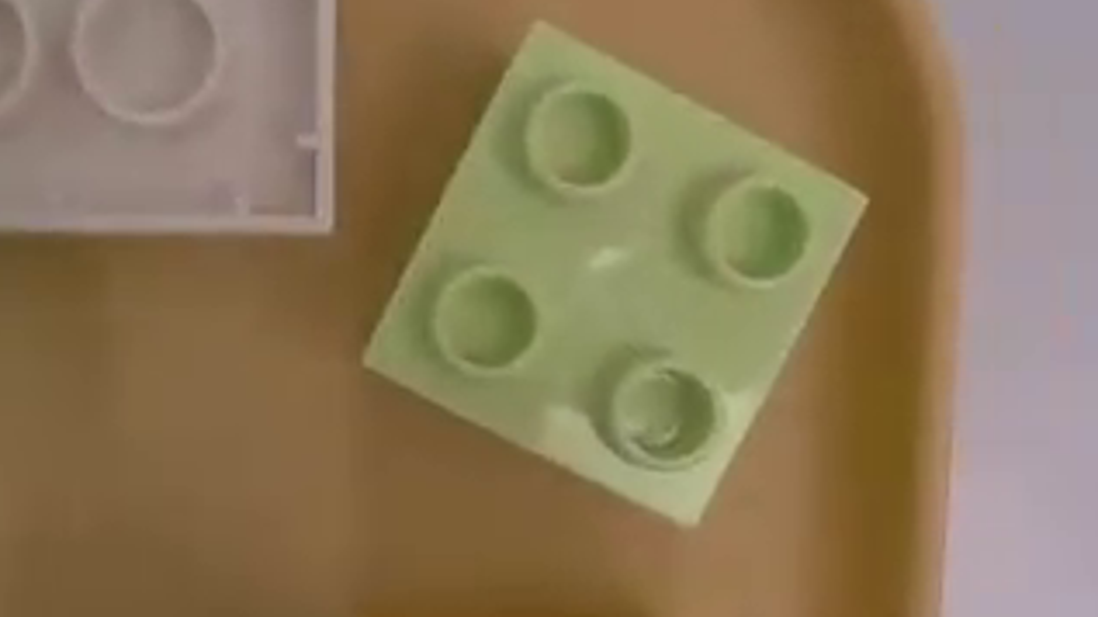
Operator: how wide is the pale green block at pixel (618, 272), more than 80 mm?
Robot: no
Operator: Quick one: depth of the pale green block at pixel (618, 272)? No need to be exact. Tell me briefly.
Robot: Somewhere near 114 mm.
